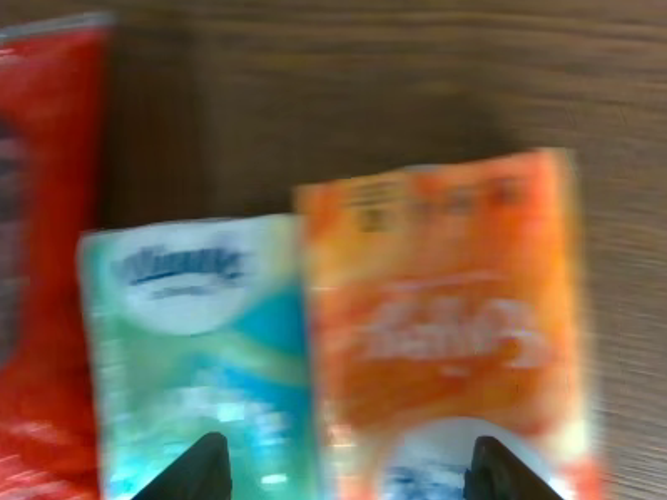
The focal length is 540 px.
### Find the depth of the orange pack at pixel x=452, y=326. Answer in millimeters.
about 100 mm

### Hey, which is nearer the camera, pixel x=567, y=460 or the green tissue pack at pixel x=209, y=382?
pixel x=567, y=460

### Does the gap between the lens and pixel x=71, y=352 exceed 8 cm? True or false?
true

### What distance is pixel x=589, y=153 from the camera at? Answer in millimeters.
about 122 mm

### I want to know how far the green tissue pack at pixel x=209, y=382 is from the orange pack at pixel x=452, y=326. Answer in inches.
about 2.1 in

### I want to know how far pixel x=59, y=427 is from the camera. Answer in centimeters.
about 13.3 cm

